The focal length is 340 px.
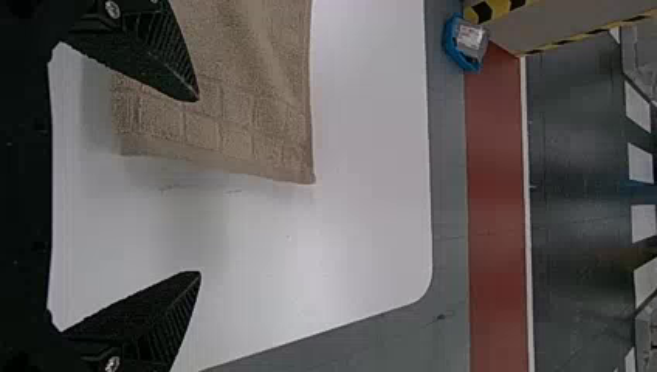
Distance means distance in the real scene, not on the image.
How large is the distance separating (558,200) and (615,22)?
1.499m

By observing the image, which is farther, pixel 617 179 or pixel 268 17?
pixel 617 179

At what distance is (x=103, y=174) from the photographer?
219mm

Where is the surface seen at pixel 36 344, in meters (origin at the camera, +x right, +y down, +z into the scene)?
(-0.087, 0.047, 0.098)

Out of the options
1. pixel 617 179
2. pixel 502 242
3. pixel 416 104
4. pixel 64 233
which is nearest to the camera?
pixel 64 233

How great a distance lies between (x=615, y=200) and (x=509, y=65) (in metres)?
3.157

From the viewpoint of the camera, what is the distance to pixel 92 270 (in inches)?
8.38

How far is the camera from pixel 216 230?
0.868 feet

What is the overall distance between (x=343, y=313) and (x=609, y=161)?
5225mm

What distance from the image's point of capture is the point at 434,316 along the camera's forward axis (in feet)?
5.820

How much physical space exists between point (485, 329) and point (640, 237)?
15.850 feet

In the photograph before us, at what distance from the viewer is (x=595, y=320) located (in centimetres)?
345.8

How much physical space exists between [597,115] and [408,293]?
4.759 metres

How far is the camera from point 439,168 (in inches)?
73.51

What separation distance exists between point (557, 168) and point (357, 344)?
262.4cm

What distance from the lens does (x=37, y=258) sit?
0.099 m

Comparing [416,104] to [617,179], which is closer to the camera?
[416,104]

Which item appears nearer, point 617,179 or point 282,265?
point 282,265

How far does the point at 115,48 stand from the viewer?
0.140 meters

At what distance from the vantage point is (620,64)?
4.882m

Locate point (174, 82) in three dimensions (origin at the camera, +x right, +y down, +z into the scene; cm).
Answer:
(-8.2, -5.2, 17.2)

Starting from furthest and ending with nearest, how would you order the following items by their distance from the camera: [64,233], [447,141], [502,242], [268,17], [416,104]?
[502,242] > [447,141] > [416,104] > [268,17] > [64,233]

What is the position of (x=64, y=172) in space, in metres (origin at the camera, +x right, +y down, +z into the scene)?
(-0.166, -0.007, 0.206)
